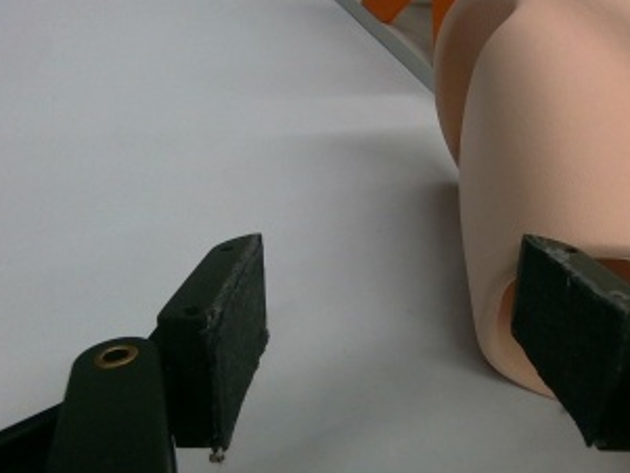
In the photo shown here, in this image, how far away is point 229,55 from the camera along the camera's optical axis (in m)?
0.28

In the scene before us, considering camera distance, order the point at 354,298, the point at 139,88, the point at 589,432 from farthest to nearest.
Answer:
the point at 139,88
the point at 354,298
the point at 589,432

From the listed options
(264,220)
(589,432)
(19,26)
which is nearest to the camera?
(589,432)

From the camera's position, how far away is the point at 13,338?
0.443 ft

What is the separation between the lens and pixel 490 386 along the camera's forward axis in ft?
0.49

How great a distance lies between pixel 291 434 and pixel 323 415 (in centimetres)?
1.1

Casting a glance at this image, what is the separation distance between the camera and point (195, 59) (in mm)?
268

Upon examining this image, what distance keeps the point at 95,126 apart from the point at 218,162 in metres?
0.06

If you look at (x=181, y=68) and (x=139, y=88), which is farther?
(x=181, y=68)

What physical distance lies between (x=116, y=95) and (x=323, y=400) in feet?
0.59

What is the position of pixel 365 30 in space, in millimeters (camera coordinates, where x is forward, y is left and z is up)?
(354, -40, 162)

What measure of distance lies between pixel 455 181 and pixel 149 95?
0.528ft

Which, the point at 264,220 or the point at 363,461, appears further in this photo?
the point at 264,220

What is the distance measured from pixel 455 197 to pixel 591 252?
13.2cm

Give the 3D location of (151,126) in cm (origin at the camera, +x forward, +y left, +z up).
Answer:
(21.6, 7.5, 5.1)

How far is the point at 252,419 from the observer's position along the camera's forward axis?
13.0cm

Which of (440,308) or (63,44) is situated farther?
(63,44)

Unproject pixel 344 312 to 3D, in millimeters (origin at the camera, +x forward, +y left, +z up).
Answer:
(161, -11, -27)

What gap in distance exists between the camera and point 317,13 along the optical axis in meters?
0.36

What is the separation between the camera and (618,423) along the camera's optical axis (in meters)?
0.07

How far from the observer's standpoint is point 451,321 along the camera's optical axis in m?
0.17

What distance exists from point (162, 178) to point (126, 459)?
6.10 inches

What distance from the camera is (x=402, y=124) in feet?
0.86
